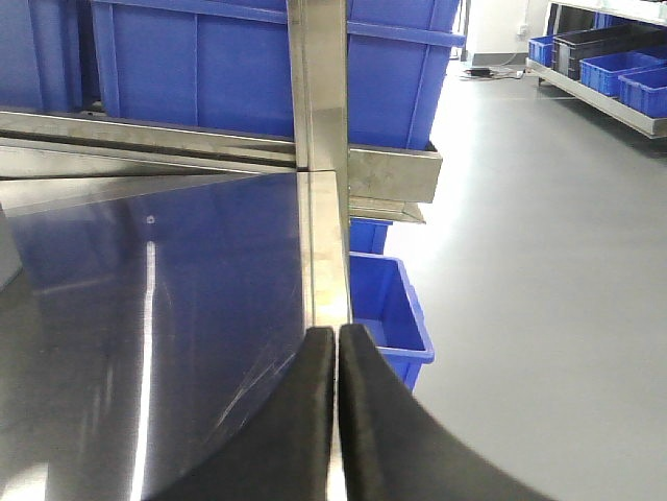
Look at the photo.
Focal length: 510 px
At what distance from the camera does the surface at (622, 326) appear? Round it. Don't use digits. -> One hundred fifty-nine centimetres
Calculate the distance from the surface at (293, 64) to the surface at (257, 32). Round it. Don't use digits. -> Ten centimetres
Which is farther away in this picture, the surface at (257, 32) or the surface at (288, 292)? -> The surface at (257, 32)
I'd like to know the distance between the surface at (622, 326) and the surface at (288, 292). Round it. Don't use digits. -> One hundred fifty-two centimetres
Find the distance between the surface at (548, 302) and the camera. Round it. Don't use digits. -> One hundred seventy-one centimetres
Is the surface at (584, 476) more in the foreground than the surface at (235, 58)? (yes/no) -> No
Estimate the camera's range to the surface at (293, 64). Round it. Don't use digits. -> Fifty-nine centimetres
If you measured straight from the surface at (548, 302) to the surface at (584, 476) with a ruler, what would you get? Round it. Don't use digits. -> Sixty-six centimetres
